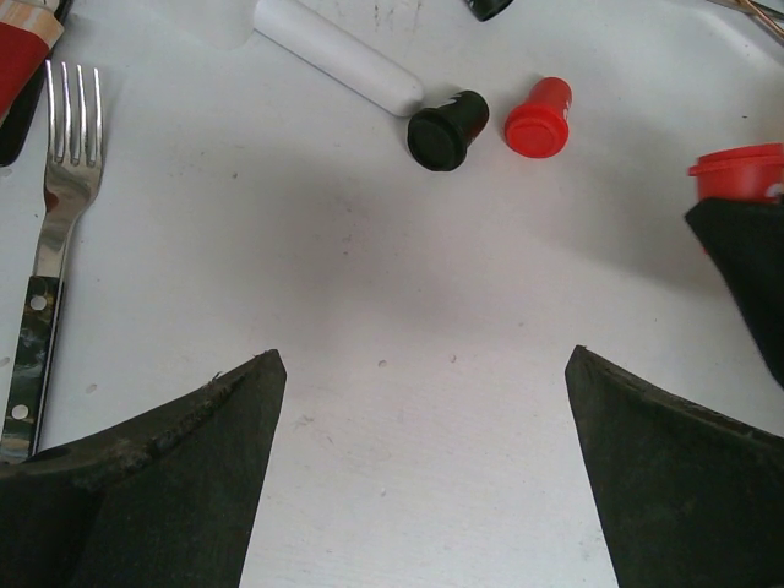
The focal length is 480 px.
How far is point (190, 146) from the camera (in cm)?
24.6
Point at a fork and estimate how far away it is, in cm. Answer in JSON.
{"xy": [55, 221], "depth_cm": 22.1}
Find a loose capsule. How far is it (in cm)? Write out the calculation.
Position in the image: (447, 129)
Edge pixels: (411, 152), (488, 116)
Apparent size = sqrt((488 - 411)^2 + (152 - 116)^2) = 85 px
Actual size ≈ 4.7 cm
Distance from the camera = focal length * actual size / apparent size = 480 * 4.7 / 85 = 26.5 cm
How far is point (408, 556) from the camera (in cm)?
23.5
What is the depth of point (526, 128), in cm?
26.7
